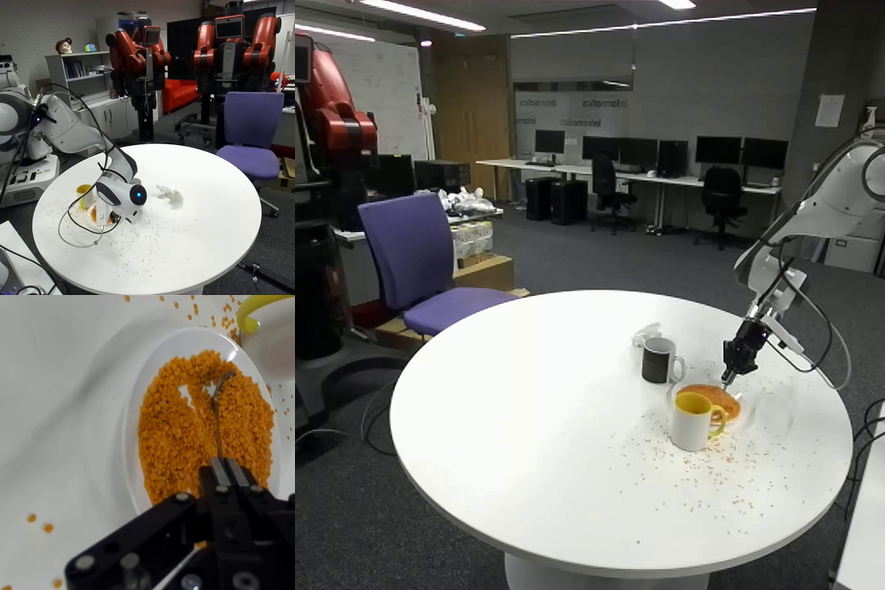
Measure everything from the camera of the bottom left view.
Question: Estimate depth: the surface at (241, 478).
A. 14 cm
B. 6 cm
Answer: A.

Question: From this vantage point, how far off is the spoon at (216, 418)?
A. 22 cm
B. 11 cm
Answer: A.

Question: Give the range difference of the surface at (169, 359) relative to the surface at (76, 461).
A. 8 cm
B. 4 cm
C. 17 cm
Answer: B.

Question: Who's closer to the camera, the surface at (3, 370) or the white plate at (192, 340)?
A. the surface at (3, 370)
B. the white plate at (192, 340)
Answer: A.

